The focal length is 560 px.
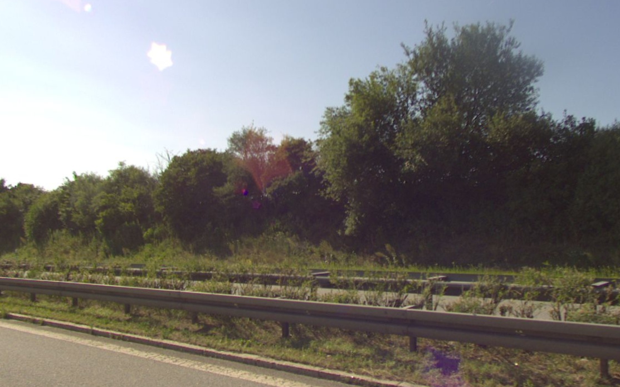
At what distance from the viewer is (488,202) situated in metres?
25.9

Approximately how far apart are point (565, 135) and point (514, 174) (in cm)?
238

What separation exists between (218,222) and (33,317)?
25.8 meters

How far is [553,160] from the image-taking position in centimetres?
2324

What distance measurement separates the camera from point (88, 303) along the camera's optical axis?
11.4 meters

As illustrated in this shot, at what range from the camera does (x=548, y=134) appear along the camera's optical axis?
22220 millimetres

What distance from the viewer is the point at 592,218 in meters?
21.2

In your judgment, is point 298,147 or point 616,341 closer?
point 616,341

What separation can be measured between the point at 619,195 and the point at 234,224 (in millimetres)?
22739

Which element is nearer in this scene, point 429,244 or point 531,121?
point 531,121

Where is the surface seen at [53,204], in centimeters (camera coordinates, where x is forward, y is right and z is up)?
(5324, -2504, -101)

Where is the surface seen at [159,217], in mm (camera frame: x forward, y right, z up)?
(42768, -11716, -1818)

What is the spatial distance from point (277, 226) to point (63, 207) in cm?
2713

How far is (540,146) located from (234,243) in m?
18.3

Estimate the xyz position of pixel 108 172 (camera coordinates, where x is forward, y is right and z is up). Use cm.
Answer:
(4795, -1759, 176)

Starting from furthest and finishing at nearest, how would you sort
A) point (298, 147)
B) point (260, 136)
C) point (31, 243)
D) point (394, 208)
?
1. point (31, 243)
2. point (260, 136)
3. point (298, 147)
4. point (394, 208)

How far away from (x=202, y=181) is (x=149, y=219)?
8.16m

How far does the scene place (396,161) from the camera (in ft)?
83.4

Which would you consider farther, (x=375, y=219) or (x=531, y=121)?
(x=375, y=219)

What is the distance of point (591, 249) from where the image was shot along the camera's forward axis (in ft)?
68.7

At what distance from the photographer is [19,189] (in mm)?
62440

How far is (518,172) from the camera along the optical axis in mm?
23059

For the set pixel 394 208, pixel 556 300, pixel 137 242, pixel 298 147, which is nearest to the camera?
pixel 556 300
